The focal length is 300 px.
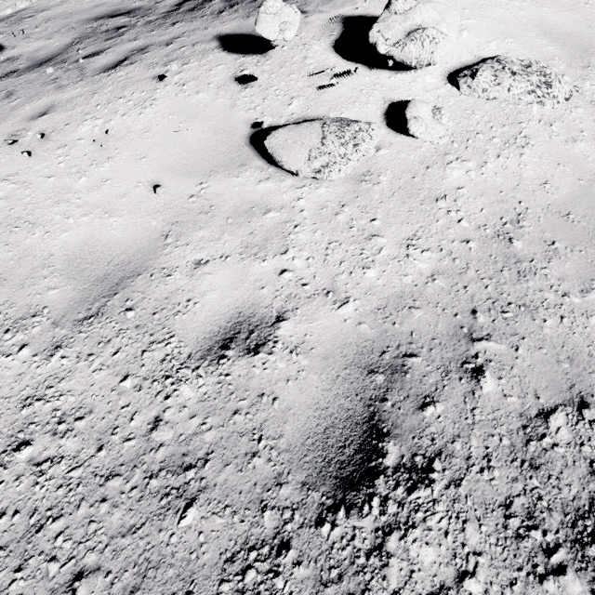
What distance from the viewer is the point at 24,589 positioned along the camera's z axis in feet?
4.55

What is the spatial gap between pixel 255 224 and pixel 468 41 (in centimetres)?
357

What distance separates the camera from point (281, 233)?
102 inches

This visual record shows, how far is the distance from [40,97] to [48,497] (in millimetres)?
5119

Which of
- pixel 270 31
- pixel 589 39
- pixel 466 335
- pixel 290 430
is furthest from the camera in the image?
pixel 589 39

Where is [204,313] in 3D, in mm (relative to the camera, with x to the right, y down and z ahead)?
(-688, 120, 2189)

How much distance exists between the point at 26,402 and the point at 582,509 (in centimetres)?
307

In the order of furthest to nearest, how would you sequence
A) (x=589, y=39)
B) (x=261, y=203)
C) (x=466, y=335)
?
(x=589, y=39) → (x=261, y=203) → (x=466, y=335)

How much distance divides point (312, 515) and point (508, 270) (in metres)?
2.13

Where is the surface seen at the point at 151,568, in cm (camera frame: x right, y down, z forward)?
(-68, 126, 138)

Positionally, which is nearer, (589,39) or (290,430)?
(290,430)

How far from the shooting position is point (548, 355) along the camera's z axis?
5.91 feet

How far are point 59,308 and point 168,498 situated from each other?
5.41ft

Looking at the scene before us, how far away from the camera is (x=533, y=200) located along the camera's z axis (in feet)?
8.73

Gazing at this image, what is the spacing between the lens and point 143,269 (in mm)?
2430

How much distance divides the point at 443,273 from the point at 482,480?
1387 millimetres

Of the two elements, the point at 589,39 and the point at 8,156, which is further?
the point at 589,39

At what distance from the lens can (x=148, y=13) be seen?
5812 millimetres

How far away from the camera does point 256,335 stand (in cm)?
208

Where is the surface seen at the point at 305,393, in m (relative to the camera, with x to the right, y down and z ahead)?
(0.05, 0.59, 1.83)

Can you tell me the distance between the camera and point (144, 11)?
232 inches

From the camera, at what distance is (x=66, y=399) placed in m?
1.89

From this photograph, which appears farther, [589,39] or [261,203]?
[589,39]
